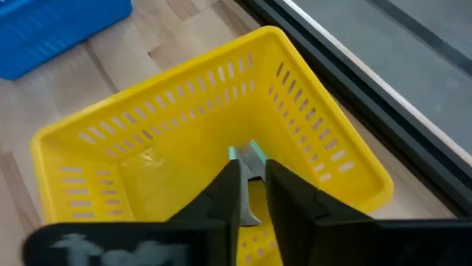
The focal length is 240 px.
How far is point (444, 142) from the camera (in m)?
0.15
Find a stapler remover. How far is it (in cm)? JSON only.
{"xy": [249, 159], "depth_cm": 14.9}
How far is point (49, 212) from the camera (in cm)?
11.4
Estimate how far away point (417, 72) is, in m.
0.76
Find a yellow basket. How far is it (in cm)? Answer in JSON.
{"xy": [310, 126], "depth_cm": 14.8}
